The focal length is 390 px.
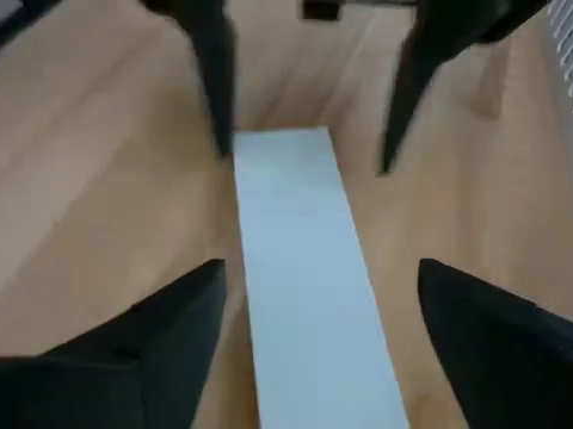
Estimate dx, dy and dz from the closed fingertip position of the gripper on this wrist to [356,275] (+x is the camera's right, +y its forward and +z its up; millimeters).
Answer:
(16, 56, -7)

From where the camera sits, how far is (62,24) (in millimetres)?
244

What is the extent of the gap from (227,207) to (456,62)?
0.170m

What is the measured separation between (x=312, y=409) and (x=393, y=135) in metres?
0.119

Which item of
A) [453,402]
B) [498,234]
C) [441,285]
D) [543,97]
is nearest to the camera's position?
[441,285]

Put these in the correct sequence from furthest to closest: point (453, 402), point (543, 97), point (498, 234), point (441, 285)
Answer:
point (543, 97) > point (498, 234) > point (453, 402) > point (441, 285)

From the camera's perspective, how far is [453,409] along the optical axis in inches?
5.70

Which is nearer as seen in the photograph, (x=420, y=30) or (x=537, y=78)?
(x=420, y=30)

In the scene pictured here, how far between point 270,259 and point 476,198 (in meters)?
0.108

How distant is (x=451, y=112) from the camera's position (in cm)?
21.7

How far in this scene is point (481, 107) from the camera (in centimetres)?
21.9

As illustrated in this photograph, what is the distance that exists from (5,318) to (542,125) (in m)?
0.281

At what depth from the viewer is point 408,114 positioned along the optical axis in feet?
0.552

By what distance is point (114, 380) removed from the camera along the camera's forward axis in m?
0.052

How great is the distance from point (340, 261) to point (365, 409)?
5.8cm

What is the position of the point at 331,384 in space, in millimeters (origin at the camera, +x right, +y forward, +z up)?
(17, 143, -63)

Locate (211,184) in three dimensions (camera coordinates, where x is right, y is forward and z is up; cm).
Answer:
(-3.6, 19.0, 1.5)

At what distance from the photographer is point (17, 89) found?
0.712ft

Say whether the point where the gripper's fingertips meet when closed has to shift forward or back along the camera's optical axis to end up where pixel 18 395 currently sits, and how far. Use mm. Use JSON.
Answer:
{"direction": "back", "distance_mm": 72}

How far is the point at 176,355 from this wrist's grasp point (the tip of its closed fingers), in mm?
51

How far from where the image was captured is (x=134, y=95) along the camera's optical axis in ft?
0.711

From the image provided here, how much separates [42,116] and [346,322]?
0.189 meters

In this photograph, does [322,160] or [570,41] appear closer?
[322,160]

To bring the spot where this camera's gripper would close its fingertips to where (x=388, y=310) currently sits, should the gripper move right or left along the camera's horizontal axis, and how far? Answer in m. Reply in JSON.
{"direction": "right", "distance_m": 0.029}

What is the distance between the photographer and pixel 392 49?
241mm

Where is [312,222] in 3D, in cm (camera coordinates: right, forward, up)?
(1.2, 17.7, -0.4)
